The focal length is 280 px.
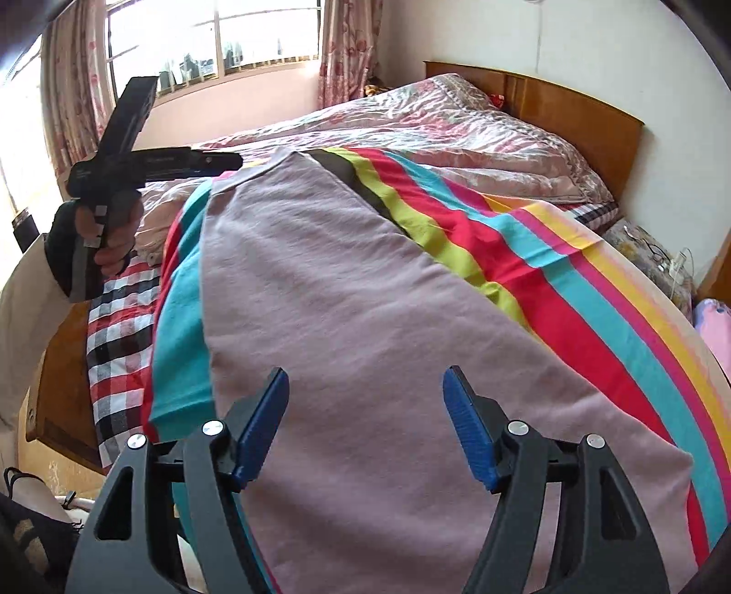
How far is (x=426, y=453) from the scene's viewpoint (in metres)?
0.142

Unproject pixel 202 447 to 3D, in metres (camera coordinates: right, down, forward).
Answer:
(-0.046, 0.040, 0.061)

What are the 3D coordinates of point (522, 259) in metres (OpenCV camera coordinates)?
(0.177, -0.050, 0.284)

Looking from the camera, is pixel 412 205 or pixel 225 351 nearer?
pixel 225 351

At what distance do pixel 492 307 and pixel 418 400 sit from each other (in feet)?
0.310

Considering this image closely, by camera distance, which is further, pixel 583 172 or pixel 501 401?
pixel 583 172

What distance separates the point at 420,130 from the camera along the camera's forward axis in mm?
1191

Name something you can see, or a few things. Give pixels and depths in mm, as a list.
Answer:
- pants (329, 320): 199 mm

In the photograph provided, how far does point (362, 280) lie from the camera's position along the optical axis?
229 millimetres

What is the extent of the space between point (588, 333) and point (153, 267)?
83.2 centimetres

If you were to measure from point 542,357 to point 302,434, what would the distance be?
0.171 meters

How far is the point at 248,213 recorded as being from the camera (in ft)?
0.973

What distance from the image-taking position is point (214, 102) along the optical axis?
1.386 meters

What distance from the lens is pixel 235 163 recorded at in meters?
0.221

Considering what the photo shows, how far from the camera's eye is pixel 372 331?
18.9 cm

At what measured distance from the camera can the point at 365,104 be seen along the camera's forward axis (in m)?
1.299

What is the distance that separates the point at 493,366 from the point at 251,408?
0.511 ft

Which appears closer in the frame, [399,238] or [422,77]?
[399,238]
